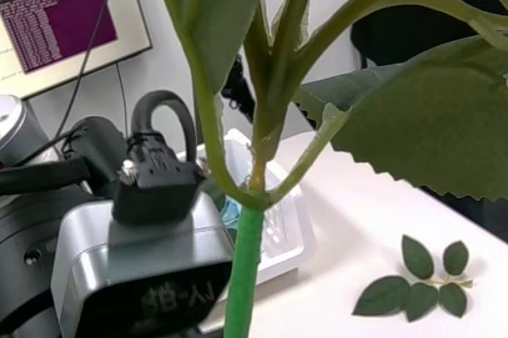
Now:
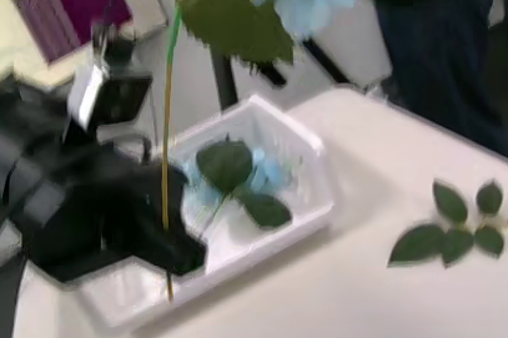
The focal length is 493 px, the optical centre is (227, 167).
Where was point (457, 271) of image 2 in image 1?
[420, 326]
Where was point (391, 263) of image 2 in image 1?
[356, 312]
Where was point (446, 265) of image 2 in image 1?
[410, 319]
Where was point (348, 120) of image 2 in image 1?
[323, 164]
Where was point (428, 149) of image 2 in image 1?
[399, 201]
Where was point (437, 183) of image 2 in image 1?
[406, 238]
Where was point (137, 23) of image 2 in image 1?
[123, 44]
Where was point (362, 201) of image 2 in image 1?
[331, 247]
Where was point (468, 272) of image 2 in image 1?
[431, 329]
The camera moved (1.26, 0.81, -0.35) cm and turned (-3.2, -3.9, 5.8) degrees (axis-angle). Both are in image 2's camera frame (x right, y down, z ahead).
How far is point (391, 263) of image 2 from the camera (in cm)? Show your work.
Same point in image 1: (356, 312)
Lens distortion: small
Without the rotation = (356, 312) rotated by (3.2, 3.9, -5.8) degrees = (403, 270)
Disparity in x = 403 - 391 = 12 px
Pixels from centre = 403 - 227 = 176 px
Depth = (focal length × move right - pixels from centre × move ahead) / disparity = (493 × 1.26 - 176 × (-0.35)) / 12 = (621.18 - (-61.6)) / 12 = 682.78 / 12 = 56.9 cm
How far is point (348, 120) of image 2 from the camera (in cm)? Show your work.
Same point in image 1: (323, 164)
Lens distortion: small
Without the rotation = (323, 164) rotated by (3.2, 3.9, -5.8) degrees = (356, 125)
Disparity in x = 356 - 348 = 8 px, too small to triangulate
Depth ≈ 89.2 cm
